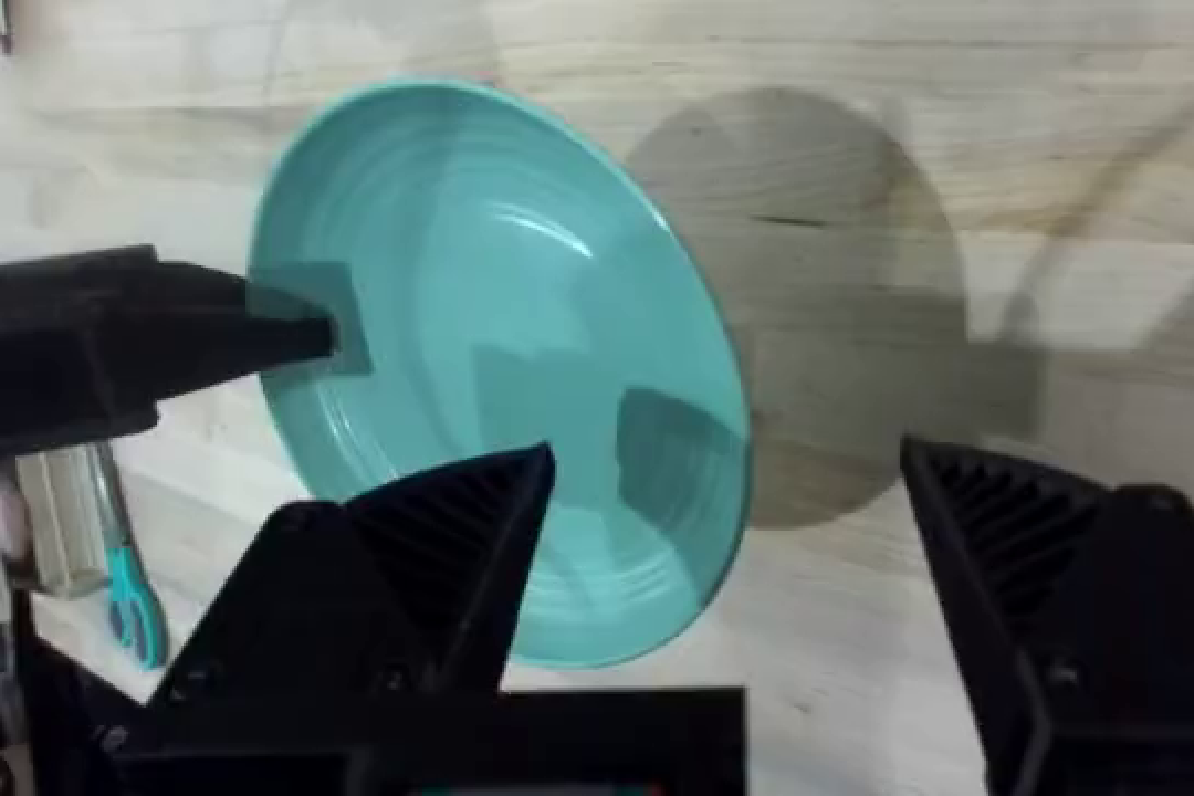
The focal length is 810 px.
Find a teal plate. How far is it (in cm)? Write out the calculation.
Position in the image: (463, 231)
Edges: (275, 173), (734, 547)
Apparent span = sqrt((734 - 275)^2 + (547 - 173)^2) = 592 px
Actual span ≈ 16.9 cm
Depth = focal length * actual span / apparent span = 810 * 16.9 / 592 = 23.1 cm
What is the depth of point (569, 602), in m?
0.24
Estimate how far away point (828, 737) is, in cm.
35.4
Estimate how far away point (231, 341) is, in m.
0.23
